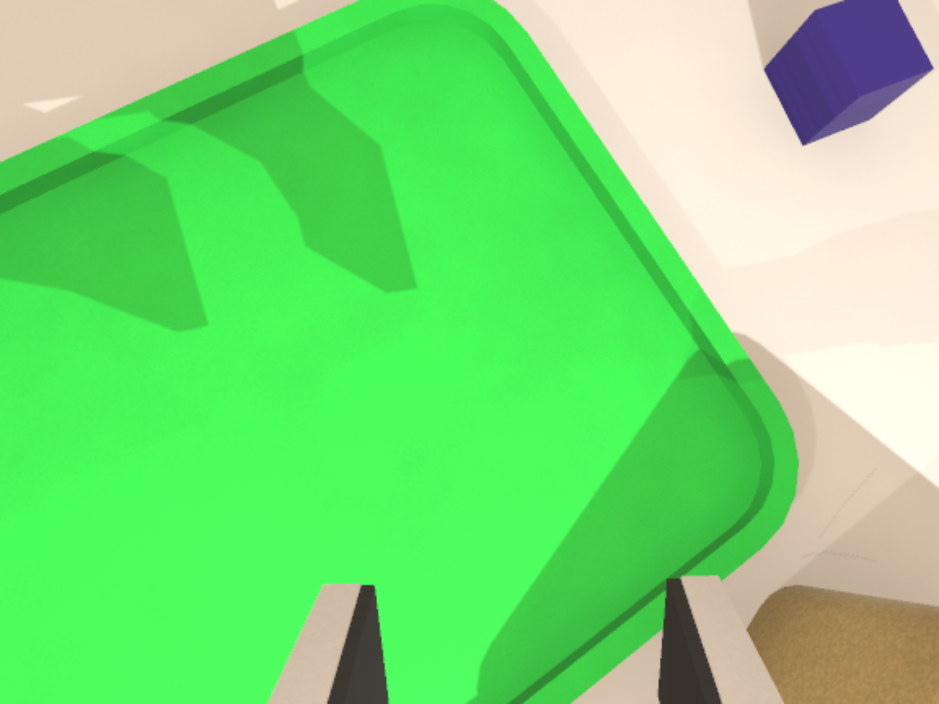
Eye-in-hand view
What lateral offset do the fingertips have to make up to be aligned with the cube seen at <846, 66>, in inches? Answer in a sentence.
For the fingers to line up with the cube seen at <846, 66>, the hand should shift 3.9 inches to the right.
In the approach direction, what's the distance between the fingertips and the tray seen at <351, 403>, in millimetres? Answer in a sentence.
For the fingertips to be even with the tray seen at <351, 403>, the arm must advance 94 millimetres.
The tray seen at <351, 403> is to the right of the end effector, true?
No
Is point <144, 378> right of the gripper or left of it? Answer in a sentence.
Point <144, 378> is positioned to the gripper's left.
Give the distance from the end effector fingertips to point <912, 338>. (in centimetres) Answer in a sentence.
Point <912, 338> is located 19.1 centimetres from the end effector's fingertips.
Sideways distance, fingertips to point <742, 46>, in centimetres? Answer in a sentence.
In the left-right direction, point <742, 46> is displaced from the claw by 7.7 centimetres to the right.
